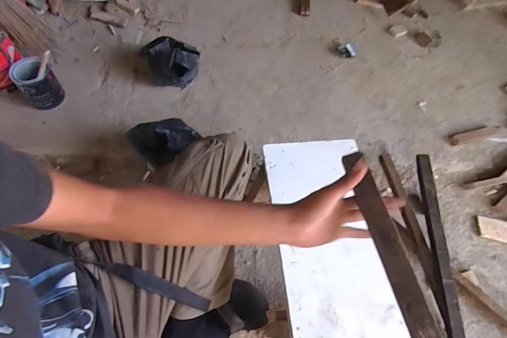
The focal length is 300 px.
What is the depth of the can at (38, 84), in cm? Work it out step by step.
Opposite edges: (22, 57), (51, 109)
Physical size ≈ 18.6 cm
Size in pixels = √((51 − 22)² + (109 − 57)²) = 60 px
Distance from the camera = focal length × physical size ÷ size in pixels = 300 × 18.6 ÷ 60 = 93.0 cm
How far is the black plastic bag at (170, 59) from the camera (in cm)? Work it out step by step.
Opposite edges: (140, 56), (200, 56)
Physical size ≈ 19.4 cm
Size in pixels = 200 − 140 = 60 px
Distance from the camera = focal length × physical size ÷ size in pixels = 300 × 19.4 ÷ 60 = 97.0 cm
